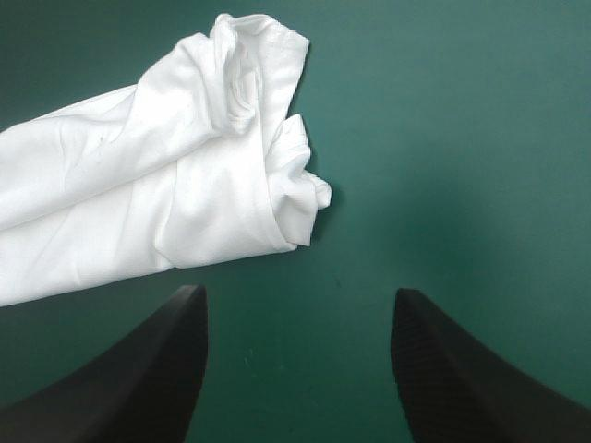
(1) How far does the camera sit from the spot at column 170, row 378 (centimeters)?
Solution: 9.3
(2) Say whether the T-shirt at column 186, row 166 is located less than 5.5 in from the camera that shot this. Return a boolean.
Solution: false
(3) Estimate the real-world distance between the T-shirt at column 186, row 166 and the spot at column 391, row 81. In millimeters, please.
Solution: 135
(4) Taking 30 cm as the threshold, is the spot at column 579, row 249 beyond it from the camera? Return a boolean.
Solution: false
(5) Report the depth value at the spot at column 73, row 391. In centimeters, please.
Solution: 7.2
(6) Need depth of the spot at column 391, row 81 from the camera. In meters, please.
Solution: 0.276
